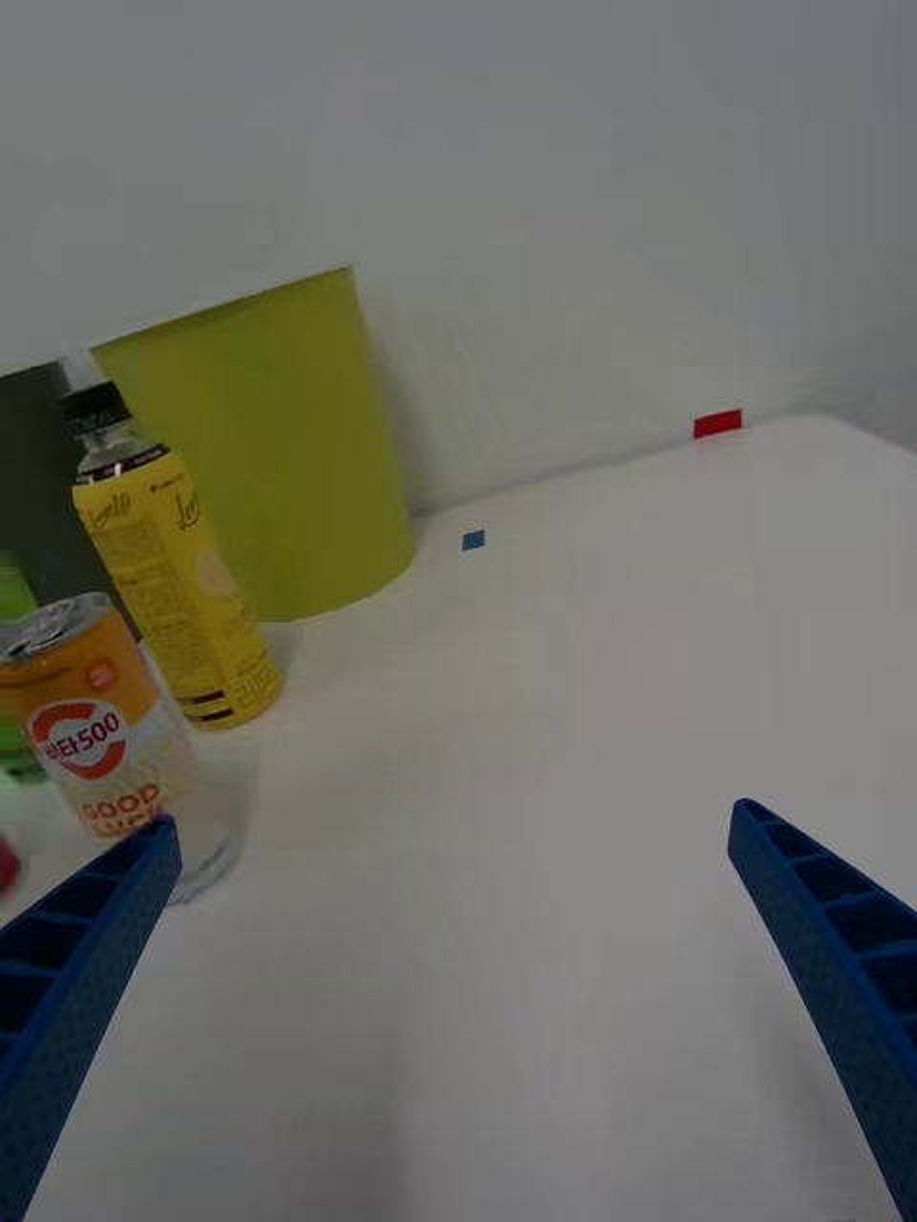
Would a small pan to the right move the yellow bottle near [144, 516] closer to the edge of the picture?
yes
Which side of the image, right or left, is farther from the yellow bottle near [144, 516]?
right
